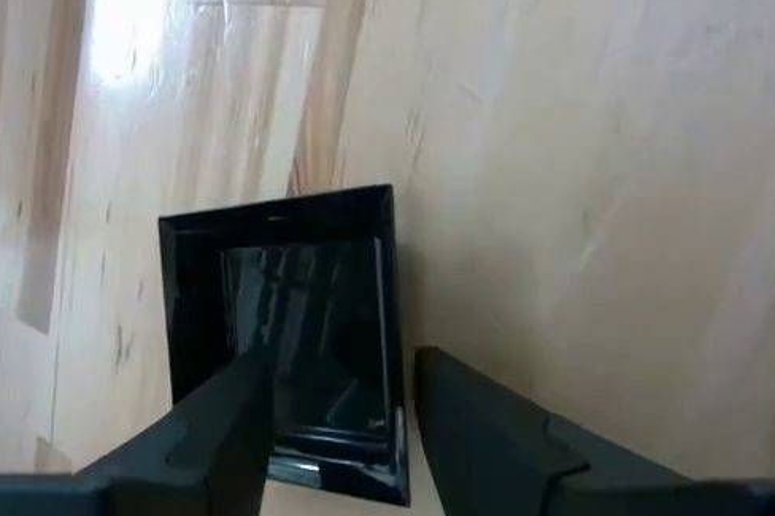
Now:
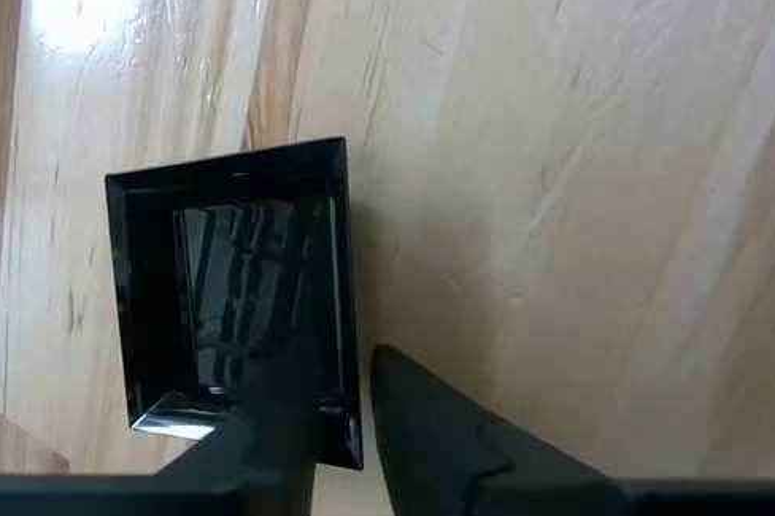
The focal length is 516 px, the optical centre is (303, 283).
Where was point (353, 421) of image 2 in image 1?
[398, 454]
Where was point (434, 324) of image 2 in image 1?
[478, 362]
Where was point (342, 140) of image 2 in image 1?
[389, 187]
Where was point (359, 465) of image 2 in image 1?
[405, 500]
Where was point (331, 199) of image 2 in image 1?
[377, 243]
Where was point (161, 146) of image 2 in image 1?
[210, 189]
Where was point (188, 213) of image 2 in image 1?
[235, 254]
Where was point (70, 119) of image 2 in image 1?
[123, 162]
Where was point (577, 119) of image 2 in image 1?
[619, 165]
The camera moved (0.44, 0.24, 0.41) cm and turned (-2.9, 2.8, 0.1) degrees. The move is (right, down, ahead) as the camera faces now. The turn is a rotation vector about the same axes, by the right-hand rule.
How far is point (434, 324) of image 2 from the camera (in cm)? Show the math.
In image 1: (478, 362)
Lens distortion: small
Corrected for the turn = (478, 362) rotated by (2.9, -2.8, -0.1) degrees = (449, 334)
Shift in x = 449 - 434 = 15 px
Pixels from centre = 449 - 303 = 146 px
Depth = (focal length * move right - pixels from centre * move ahead) / shift = (516 * 0.44 - 146 * 0.41) / 15 = (227.04 - 59.86) / 15 = 167.18 / 15 = 11.1 cm
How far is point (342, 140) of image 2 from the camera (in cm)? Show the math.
In image 1: (389, 187)
Lens distortion: small
Corrected for the turn = (389, 187) rotated by (2.9, -2.8, -0.1) degrees = (364, 160)
Shift in x = 364 - 342 = 22 px
Pixels from centre = 364 - 303 = 61 px
Depth = (focal length * move right - pixels from centre * move ahead) / shift = (516 * 0.44 - 61 * 0.41) / 22 = (227.04 - 25.01) / 22 = 202.03 / 22 = 9.2 cm
